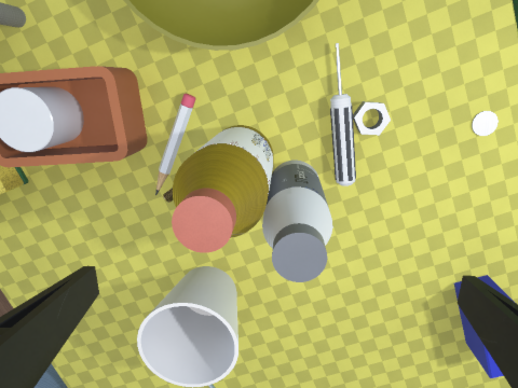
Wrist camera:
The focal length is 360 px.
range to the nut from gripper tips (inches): 9.6
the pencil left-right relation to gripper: left
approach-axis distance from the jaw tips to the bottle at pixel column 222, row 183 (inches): 4.1
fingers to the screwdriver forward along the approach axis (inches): 8.7
